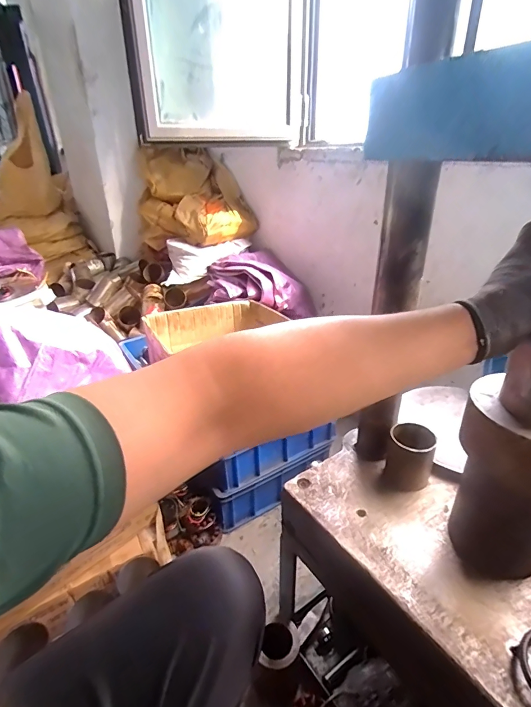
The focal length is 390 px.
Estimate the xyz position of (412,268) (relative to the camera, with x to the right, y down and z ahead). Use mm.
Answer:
(197, -115, 523)

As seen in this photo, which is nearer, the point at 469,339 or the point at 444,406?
the point at 469,339

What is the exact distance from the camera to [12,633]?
730mm

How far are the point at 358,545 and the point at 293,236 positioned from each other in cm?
125.3

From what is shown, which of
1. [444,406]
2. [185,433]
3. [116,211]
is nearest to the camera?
[185,433]

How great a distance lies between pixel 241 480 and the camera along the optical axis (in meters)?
1.001

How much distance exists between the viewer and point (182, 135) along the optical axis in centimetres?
129.4

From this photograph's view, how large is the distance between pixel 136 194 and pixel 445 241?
1.313 meters

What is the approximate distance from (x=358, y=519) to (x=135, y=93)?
1.289 metres

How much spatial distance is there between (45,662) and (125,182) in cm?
173.1

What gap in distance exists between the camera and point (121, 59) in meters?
1.425

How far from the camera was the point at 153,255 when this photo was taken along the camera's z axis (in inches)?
75.73

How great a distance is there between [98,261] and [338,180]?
48.64 inches

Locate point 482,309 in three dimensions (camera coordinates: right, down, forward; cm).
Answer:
(19.7, -4.0, 35.1)

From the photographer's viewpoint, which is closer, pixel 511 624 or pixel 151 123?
pixel 511 624

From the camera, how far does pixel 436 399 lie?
797 millimetres

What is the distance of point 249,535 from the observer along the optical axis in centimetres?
104.5

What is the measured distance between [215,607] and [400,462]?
0.358 meters

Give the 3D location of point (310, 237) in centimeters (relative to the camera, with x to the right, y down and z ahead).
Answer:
(17.1, -44.3, 148.2)

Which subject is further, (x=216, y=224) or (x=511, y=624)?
(x=216, y=224)

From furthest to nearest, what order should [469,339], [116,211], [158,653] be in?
[116,211] → [158,653] → [469,339]

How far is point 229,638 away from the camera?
0.426 metres

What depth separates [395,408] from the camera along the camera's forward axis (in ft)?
2.094
